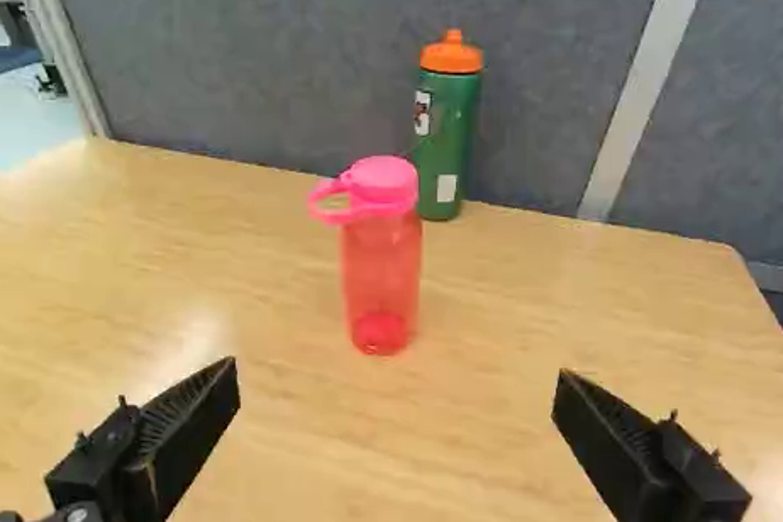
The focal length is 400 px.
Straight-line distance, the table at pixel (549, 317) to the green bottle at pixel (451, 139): 23.6 centimeters.
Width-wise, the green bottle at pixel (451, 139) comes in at 7.1 centimeters.
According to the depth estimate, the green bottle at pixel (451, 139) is 48.2 centimeters from the camera.
